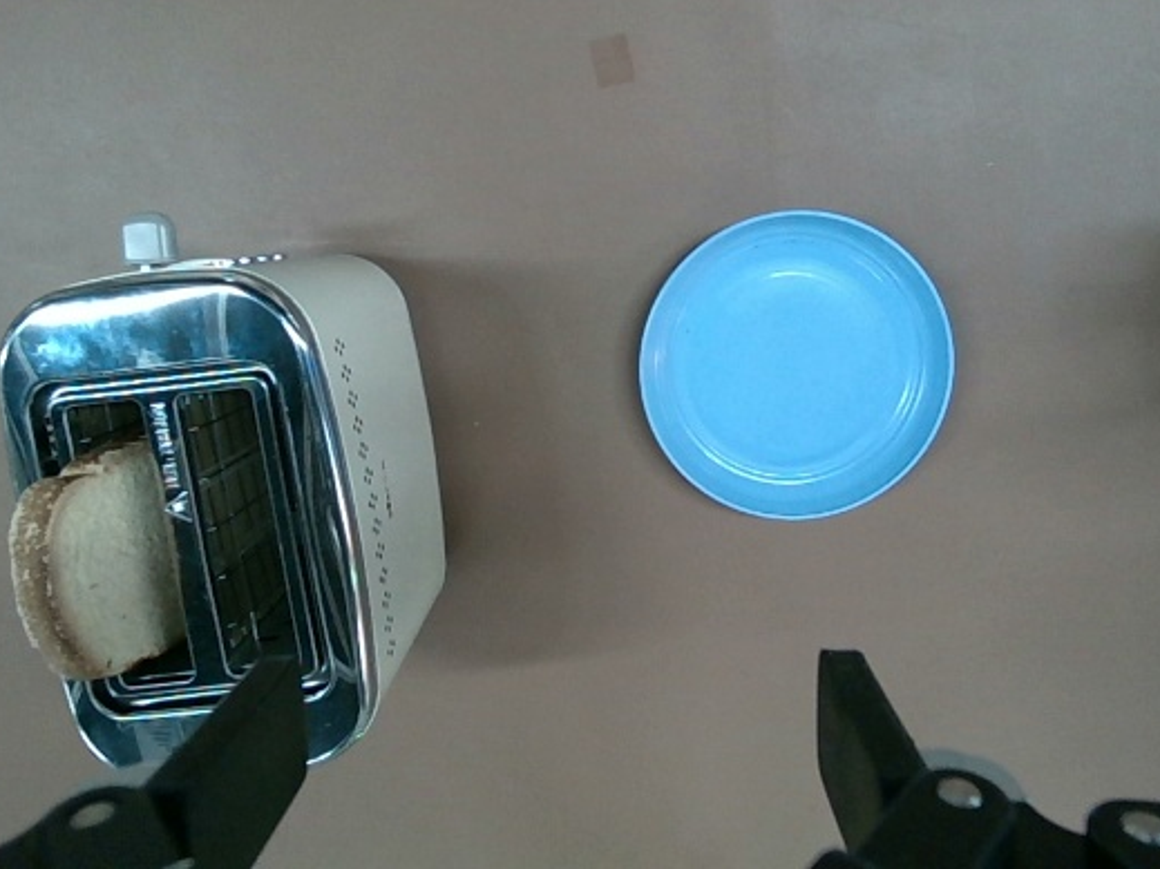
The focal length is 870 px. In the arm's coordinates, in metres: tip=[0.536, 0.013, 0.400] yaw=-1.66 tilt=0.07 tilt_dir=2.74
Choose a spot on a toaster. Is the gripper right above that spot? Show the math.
Toaster: at (264, 371)
Spot straight below the gripper: (620, 338)
Error right in the picture ≈ -0.155 m
Error up in the picture ≈ 0.015 m (measured in the arm's xy plane; from this camera angle, the point appears below the landing spot)
Picture right, in the arm's axes = (cos(yaw), sin(yaw)) = (cos(-1.66), sin(-1.66)) = (-0.089, -0.996)
Picture up, in the arm's axes = (-sin(yaw), cos(yaw)) = (0.996, -0.089)
Move = error right * picture right + error up * picture up = -0.155 * (-0.089, -0.996) + 0.015 * (0.996, -0.089) = (0.029, 0.153) m
New position = tip + move = (0.536, 0.013) + (0.029, 0.153) = (0.565, 0.166) m
Distance to move = sqrt(0.029^2 + 0.153^2) = 0.156 m
Lined up (within 0.02 m)? 0.156 >= 0.02, so no
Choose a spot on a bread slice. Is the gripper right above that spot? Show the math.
Bread slice: at (90, 535)
Spot straight below the gripper: (620, 338)
Error right in the picture ≈ -0.228 m
Error up in the picture ≈ -0.052 m
Picture right, in the arm's axes = (cos(yaw), sin(yaw)) = (cos(-1.66), sin(-1.66)) = (-0.089, -0.996)
Picture up, in the arm's axes = (-sin(yaw), cos(yaw)) = (0.996, -0.089)
Move = error right * picture right + error up * picture up = -0.228 * (-0.089, -0.996) + (-0.052) * (0.996, -0.089) = (-0.032, 0.232) m
New position = tip + move = (0.536, 0.013) + (-0.032, 0.232) = (0.504, 0.245) m
Distance to move = sqrt((-0.032)^2 + 0.232^2) = 0.234 m
Lined up (within 0.02 m)? 0.234 >= 0.02, so no
